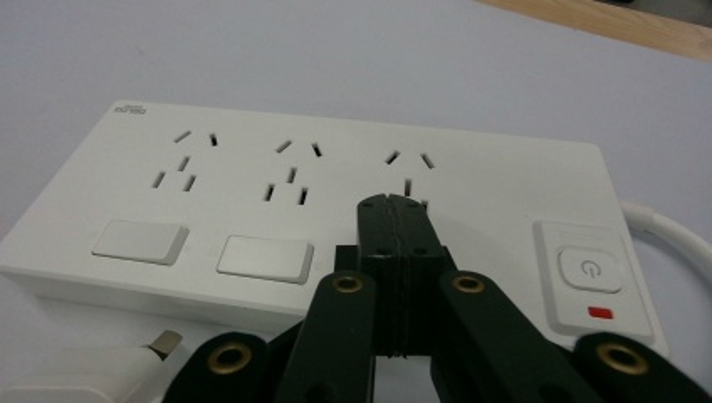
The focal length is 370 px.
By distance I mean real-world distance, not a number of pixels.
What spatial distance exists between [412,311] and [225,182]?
0.092m

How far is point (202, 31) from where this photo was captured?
0.808ft

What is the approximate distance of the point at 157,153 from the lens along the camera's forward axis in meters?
0.146

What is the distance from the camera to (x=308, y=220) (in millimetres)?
127

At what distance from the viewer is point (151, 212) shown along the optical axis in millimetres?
130

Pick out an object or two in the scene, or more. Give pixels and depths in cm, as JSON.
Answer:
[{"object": "power button", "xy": [590, 269], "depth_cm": 11.4}]

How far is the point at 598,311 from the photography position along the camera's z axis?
106mm

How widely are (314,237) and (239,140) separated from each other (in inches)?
2.26

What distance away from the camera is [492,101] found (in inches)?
7.89

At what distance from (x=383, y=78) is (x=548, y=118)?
0.303 feet

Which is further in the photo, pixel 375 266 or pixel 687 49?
pixel 687 49

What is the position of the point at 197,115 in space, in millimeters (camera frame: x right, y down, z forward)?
(-69, -38, 159)

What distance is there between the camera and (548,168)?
0.459 ft

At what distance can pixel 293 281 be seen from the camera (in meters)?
0.114

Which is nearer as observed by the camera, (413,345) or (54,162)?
(413,345)

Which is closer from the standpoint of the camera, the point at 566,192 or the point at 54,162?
the point at 566,192

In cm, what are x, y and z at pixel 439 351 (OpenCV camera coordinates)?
(1.6, 2.9, 7.0)

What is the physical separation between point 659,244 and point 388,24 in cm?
19.9
